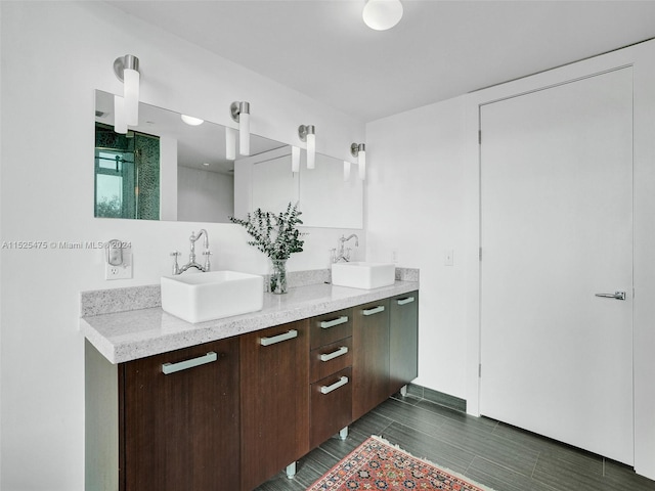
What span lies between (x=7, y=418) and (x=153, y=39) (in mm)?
1726

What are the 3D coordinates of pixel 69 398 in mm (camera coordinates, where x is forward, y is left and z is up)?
(1388, 1078, -638)

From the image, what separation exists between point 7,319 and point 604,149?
294 cm

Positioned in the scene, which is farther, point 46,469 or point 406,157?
point 406,157

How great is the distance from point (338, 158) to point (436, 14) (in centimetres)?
127

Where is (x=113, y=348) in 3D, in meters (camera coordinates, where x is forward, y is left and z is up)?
(1.04, 0.67, -0.32)

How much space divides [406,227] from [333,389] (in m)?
1.39

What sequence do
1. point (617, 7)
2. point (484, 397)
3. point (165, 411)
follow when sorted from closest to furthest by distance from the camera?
point (165, 411) → point (617, 7) → point (484, 397)

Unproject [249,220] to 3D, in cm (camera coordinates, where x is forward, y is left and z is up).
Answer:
(204, 48, 15)

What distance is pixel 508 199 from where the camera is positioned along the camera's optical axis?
218cm

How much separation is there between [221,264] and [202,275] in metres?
0.20

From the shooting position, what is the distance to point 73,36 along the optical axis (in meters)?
1.39

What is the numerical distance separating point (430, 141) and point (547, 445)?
2.13 meters

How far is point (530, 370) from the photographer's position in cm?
211

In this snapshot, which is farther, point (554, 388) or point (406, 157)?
point (406, 157)

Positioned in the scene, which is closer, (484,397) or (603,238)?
(603,238)

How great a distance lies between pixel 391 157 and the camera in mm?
2754

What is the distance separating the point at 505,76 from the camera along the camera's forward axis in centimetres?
211

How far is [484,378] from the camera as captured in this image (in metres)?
2.28

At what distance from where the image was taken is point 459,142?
239 cm

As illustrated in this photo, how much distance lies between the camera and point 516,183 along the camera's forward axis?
2.15 metres

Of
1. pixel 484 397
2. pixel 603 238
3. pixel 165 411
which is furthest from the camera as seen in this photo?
pixel 484 397

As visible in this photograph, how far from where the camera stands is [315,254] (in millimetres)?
2498
